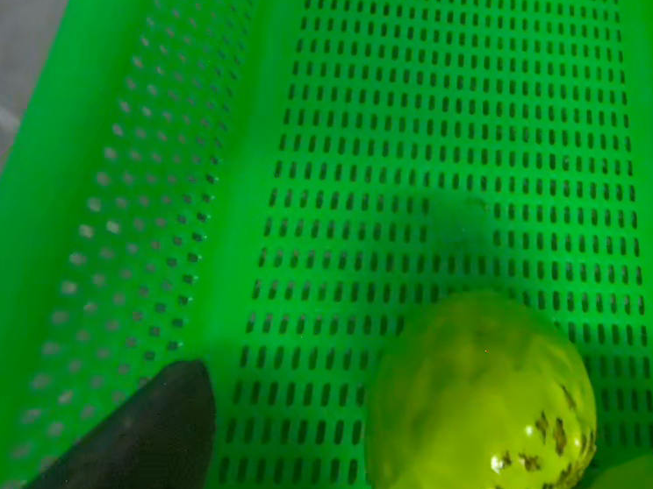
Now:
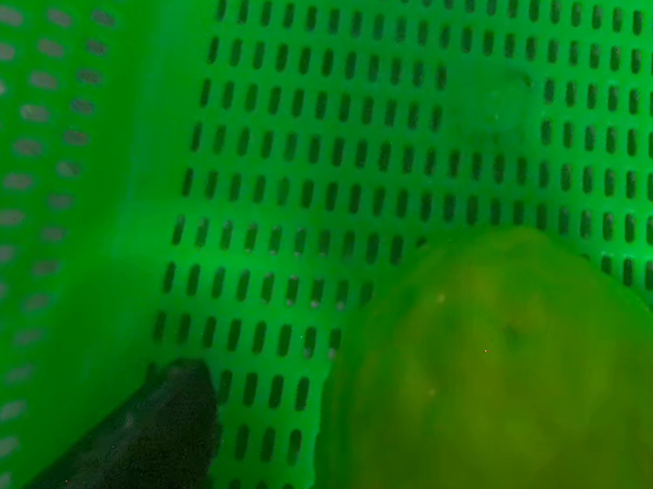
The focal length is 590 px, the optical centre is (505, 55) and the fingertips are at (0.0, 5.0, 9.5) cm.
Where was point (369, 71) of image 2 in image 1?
[377, 204]
